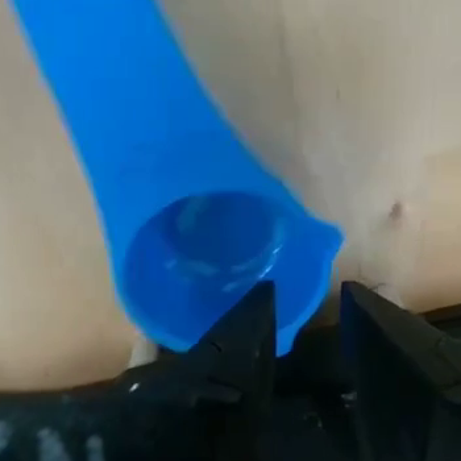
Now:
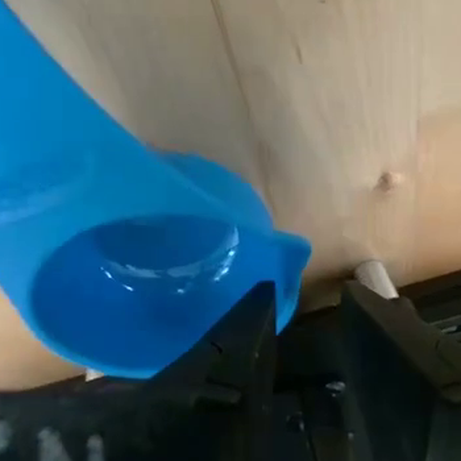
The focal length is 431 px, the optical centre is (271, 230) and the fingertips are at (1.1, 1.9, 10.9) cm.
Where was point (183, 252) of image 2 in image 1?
[237, 246]
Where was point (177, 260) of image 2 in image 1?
[230, 254]
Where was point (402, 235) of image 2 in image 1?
[410, 263]
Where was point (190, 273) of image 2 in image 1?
[240, 268]
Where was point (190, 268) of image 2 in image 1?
[240, 263]
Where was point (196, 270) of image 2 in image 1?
[245, 266]
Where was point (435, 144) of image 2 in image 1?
[438, 182]
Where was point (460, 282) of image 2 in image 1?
[460, 313]
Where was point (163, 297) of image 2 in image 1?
[214, 290]
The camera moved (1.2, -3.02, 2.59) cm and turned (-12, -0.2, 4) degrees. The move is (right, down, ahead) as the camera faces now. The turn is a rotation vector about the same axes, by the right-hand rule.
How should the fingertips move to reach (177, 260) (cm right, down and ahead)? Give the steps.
Match in image 1: (230, 254)
Lens distortion: small
Corrected for the turn = (230, 254) rotated by (12, 0.2, -4) degrees = (230, 166)
Shift in y = 166 - 260 = -94 px
Pixels from centre = 166 - 230 = -64 px
Depth = (focal length * move down - pixels from centre * move ahead) / shift = (431 * (-3.02) - (-64) * 2.59) / (-94) = (-1301.62 - (-165.76)) / (-94) = -1135.86 / (-94) = 12.1 cm
Right of the camera = (x - centre x) * depth / focal length = (177 - 271) * 12.1 / 431 = -2.6 cm
Down from the camera = (y - centre y) * depth / focal length = (260 - 230) * 12.1 / 431 = 0.8 cm
Offset = (right, down, depth) - fingertips = (-2.6, 0.8, 12.1) - (1.1, 1.9, 10.9) = (-3.7, -1.1, 1.2) cm
Between the fingers? maybe
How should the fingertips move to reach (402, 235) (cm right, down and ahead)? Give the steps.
Match in image 1: (410, 263)
Lens distortion: small
Corrected for the turn = (410, 263) rotated by (12, 0.2, -4) degrees = (412, 162)
Shift in y = 162 - 235 = -73 px
Pixels from centre = 162 - 230 = -68 px
Depth = (focal length * move down - pixels from centre * move ahead) / shift = (431 * (-3.02) - (-68) * 2.59) / (-73) = (-1301.62 - (-176.12)) / (-73) = -1125.5 / (-73) = 15.4 cm
Right of the camera = (x - centre x) * depth / focal length = (402 - 271) * 15.4 / 431 = 4.7 cm
Down from the camera = (y - centre y) * depth / focal length = (235 - 230) * 15.4 / 431 = 0.2 cm
Offset = (right, down, depth) - fingertips = (4.7, 0.2, 15.4) - (1.1, 1.9, 10.9) = (3.6, -1.7, 4.5) cm
Between the fingers? no
